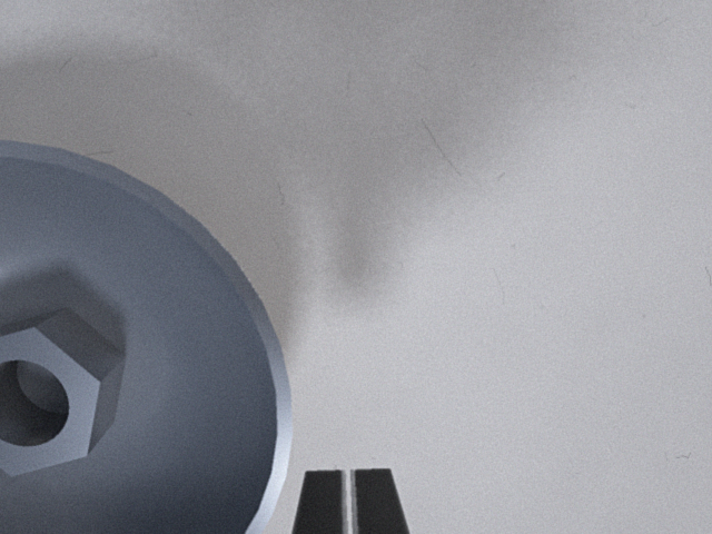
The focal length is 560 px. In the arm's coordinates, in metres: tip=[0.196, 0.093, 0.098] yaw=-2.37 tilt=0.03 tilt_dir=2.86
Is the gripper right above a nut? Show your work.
Nut: pixel (11, 415)
Where the gripper would land: (342, 391)
Gap right in the image: about -0.080 m
Gap up in the image: about 0.002 m
Image right, in the arm's axes = (cos(yaw), sin(yaw)) = (cos(-2.37), sin(-2.37)) = (-0.717, -0.697)
Image up, in the arm's axes = (-sin(yaw), cos(yaw)) = (0.697, -0.717)
Move = gap right * image right + gap up * image up = -0.080 * (-0.717, -0.697) + 0.002 * (0.697, -0.717) = (0.059, 0.054) m
New position = tip + move = (0.196, 0.093) + (0.059, 0.054) = (0.255, 0.147) m
Distance to move = sqrt(0.059^2 + 0.054^2) = 0.080 m
Lined up (within 0.02 m)? 0.080 >= 0.02, so no
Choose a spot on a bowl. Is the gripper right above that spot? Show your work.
Bowl: pixel (122, 276)
Where the gripper would land: (342, 391)
Gap right in the image: about -0.053 m
Gap up in the image: about 0.035 m
Image right, in the arm's axes = (cos(yaw), sin(yaw)) = (cos(-2.37), sin(-2.37)) = (-0.717, -0.697)
Image up, in the arm's axes = (-sin(yaw), cos(yaw)) = (0.697, -0.717)
Move = gap right * image right + gap up * image up = -0.053 * (-0.717, -0.697) + 0.035 * (0.697, -0.717) = (0.062, 0.012) m
New position = tip + move = (0.196, 0.093) + (0.062, 0.012) = (0.258, 0.105) m
Distance to move = sqrt(0.062^2 + 0.012^2) = 0.063 m
Lined up (within 0.02 m)? 0.063 >= 0.02, so no
